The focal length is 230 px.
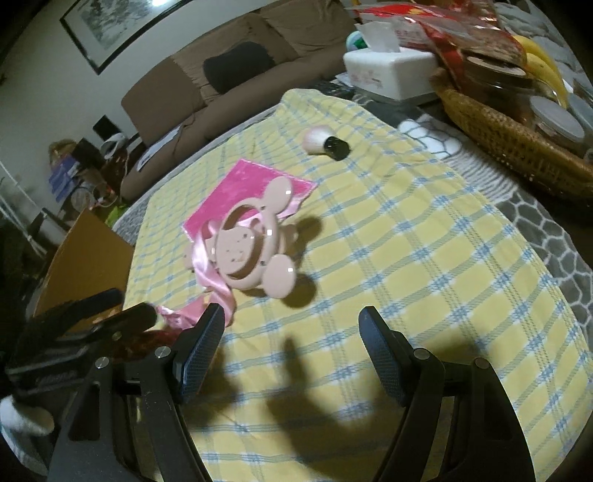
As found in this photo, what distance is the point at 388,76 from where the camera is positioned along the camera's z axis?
0.823ft

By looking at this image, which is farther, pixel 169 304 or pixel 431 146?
pixel 169 304

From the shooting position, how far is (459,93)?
5.90 inches

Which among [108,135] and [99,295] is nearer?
[99,295]

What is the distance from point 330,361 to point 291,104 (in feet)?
1.569

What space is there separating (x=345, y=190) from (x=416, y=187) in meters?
0.077

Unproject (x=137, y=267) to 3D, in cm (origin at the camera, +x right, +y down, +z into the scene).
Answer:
(-28.0, 3.8, 34.8)

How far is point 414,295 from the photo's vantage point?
0.484 feet

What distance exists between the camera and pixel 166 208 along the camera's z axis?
43.0 cm

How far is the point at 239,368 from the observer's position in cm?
17.3

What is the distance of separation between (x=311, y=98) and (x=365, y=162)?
239 mm

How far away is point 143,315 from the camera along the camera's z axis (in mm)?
125

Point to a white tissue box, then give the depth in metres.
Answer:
[389,70], 0.240 metres

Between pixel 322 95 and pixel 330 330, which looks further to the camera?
pixel 322 95

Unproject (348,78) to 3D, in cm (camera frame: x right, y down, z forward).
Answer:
(13.8, -40.2, 42.8)

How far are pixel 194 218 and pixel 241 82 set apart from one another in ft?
3.810

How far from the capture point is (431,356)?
0.066 meters

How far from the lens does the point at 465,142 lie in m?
0.196
